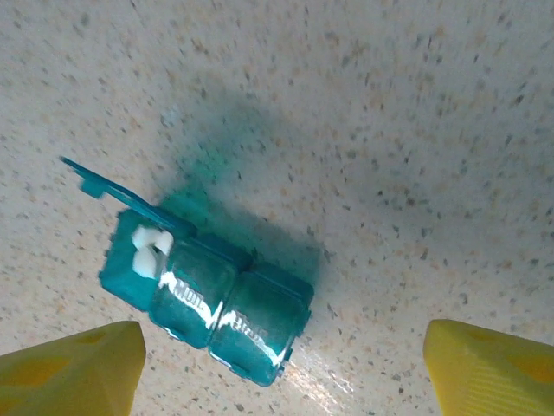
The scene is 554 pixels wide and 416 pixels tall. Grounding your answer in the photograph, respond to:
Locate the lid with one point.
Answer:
(92,177)

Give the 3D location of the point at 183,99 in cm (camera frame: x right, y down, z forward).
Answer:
(-4.2, -5.0, 15.0)

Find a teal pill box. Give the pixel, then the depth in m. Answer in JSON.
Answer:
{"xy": [216, 303], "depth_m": 0.128}

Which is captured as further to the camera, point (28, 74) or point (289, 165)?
point (28, 74)

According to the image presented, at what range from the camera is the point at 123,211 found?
14.3 centimetres

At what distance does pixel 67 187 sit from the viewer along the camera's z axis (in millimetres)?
171

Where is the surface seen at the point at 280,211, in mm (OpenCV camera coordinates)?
(1, 0, 144)

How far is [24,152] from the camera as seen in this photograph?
176 millimetres

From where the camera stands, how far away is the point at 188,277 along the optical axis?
13.1cm

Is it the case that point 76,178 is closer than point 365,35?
No

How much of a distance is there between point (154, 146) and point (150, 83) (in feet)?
0.094

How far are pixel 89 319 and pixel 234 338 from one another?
0.313ft

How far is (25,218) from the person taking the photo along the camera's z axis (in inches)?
7.08

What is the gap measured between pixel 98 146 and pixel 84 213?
3.5cm

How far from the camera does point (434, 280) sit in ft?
0.427

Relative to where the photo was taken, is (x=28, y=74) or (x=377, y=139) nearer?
(x=377, y=139)

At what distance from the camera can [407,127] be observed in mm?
128

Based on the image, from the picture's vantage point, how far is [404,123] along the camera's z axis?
128 millimetres
